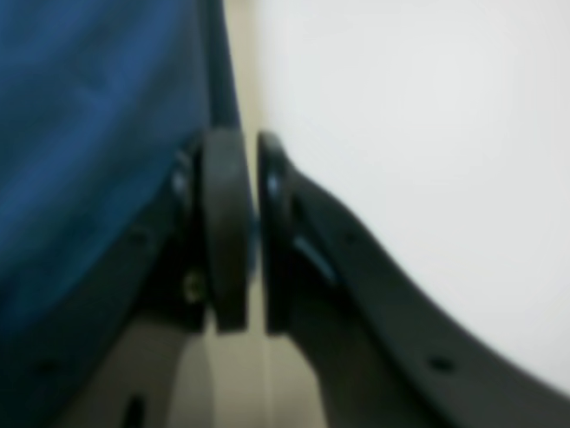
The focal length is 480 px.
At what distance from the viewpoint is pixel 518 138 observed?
0.162 m

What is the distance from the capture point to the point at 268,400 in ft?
0.471

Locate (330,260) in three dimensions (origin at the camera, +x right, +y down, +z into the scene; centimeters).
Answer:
(0.7, 0.7, 7.9)

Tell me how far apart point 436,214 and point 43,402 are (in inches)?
5.16

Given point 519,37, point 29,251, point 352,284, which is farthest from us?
point 519,37

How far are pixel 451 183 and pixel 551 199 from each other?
33 mm

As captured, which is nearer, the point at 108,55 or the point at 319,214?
the point at 319,214

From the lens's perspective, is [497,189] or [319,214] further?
[497,189]

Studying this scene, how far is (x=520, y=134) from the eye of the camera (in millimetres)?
163

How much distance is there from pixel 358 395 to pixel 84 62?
123 millimetres

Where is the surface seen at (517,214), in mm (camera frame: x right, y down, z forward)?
(74, 0, 159)

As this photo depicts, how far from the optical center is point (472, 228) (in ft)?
0.514

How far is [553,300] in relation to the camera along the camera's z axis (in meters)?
0.157

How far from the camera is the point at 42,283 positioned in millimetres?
133

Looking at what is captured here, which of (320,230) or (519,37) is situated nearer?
(320,230)

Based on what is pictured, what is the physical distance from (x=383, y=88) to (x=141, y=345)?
0.394ft

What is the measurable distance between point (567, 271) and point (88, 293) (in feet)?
0.488

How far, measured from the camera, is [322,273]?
80 millimetres

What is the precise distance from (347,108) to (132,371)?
0.114m

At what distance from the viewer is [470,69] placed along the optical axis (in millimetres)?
164

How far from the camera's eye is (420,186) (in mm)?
157

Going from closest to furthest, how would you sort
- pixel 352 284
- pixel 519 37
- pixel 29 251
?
pixel 352 284 → pixel 29 251 → pixel 519 37

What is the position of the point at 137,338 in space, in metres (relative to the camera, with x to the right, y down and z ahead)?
(-0.022, 0.018, 0.070)
